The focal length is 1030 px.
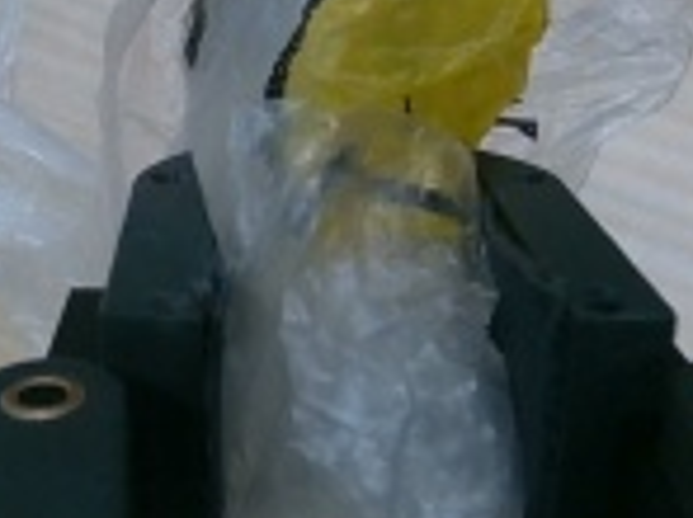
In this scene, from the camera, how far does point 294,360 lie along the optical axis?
84mm

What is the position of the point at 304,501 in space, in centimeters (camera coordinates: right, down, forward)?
(-0.4, 1.9, 8.3)

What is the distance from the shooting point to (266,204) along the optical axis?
0.289ft

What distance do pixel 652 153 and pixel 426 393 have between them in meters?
0.18

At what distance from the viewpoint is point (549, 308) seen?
0.08 m

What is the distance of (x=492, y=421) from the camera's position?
0.09m

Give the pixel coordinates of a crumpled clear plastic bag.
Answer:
(384, 167)

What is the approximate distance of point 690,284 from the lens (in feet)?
0.79

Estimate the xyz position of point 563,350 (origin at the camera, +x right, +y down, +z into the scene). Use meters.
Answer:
(0.016, 0.006, 0.077)

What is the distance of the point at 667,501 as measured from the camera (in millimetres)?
76

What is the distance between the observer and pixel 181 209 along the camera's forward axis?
0.301 feet

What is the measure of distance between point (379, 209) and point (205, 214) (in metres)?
0.02

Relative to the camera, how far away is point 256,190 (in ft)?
0.29

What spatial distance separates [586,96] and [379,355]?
5.1cm
